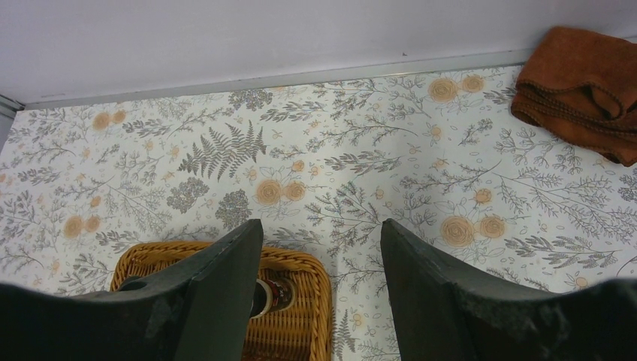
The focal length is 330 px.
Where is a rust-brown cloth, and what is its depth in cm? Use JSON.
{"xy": [576, 86], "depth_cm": 37.0}
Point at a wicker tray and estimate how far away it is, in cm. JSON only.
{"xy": [288, 336], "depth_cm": 40.6}
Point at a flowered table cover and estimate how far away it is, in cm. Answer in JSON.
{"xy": [321, 158], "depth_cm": 47.7}
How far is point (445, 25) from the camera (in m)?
0.436
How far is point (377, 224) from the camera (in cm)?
42.8
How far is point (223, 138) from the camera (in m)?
0.531
